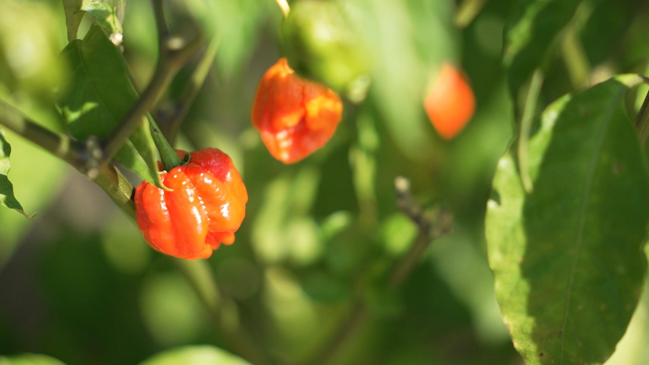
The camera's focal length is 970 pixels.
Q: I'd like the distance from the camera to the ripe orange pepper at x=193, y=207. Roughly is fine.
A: 35 centimetres
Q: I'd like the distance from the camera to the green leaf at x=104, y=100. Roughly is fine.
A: 32 centimetres
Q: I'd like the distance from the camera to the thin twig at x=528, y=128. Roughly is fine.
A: 36 centimetres
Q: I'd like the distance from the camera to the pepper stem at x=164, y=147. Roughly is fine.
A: 34 centimetres
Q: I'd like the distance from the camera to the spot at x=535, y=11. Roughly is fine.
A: 36 centimetres
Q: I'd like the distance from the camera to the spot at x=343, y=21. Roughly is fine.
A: 33 centimetres
